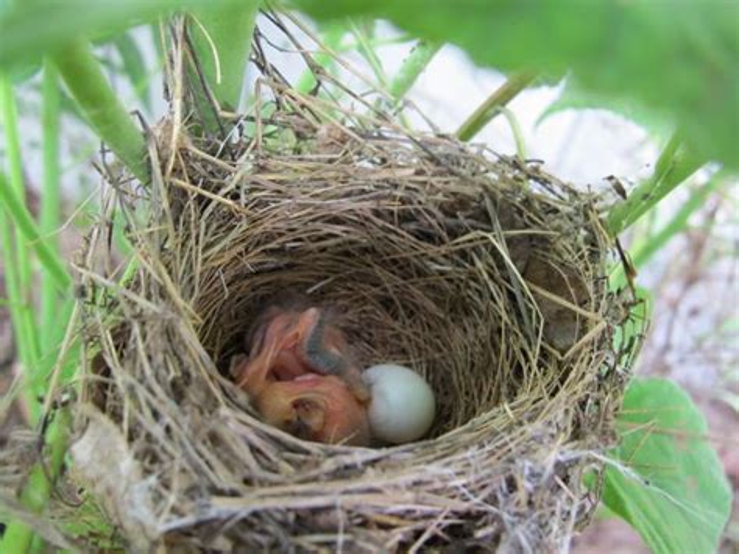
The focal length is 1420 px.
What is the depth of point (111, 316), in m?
0.218
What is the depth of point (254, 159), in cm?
24.9
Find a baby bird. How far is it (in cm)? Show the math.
Position in the image: (306, 376)
Edges: (262, 314), (357, 445)
Apparent size = sqrt((357 - 262)^2 + (445 - 314)^2) = 162 px
True size ≈ 3.1 cm
Distance = focal length * true size / apparent size = 1420 * 3.1 / 162 = 27.2 cm
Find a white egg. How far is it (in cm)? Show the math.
Position in the image: (399, 403)
Edges: (384, 364), (412, 439)
Apparent size = sqrt((412 - 384)^2 + (439 - 364)^2) = 80 px
True size ≈ 1.5 cm
Distance = focal length * true size / apparent size = 1420 * 1.5 / 80 = 26.6 cm
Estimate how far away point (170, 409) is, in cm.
20.4
